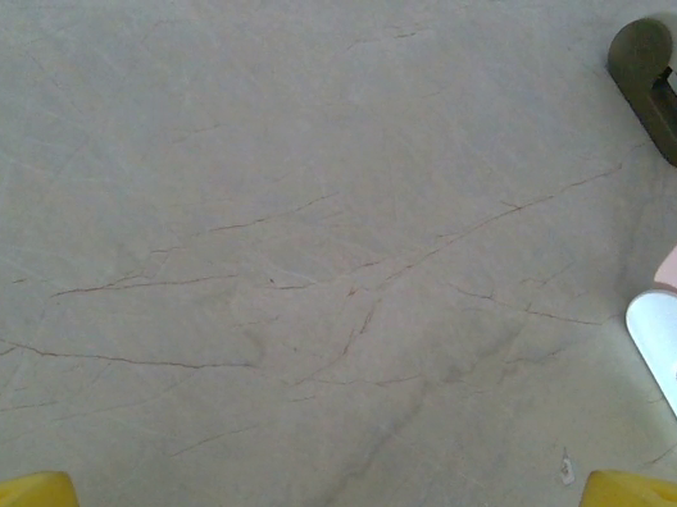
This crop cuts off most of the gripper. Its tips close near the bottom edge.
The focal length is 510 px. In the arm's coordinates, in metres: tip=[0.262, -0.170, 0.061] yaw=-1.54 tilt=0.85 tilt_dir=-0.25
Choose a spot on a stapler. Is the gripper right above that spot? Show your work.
Stapler: at (675, 63)
Spot straight below the gripper: (277, 497)
Error right in the image ≈ 0.153 m
Error up in the image ≈ 0.161 m
Image right, in the arm's axes = (cos(yaw), sin(yaw)) = (cos(-1.54), sin(-1.54)) = (0.031, -1.000)
Image up, in the arm's axes = (-sin(yaw), cos(yaw)) = (1.000, 0.031)
Move = error right × image right + error up × image up = 0.153 × (0.031, -1.000) + 0.161 × (1.000, 0.031) = (0.166, -0.148) m
Goal = tip + move = (0.262, -0.170) + (0.166, -0.148) = (0.428, -0.318) m
Length of the move = √(0.166² + (-0.148)²) = 0.222 m
Lined up (within 0.02 m)? 0.222 ≥ 0.02, so no
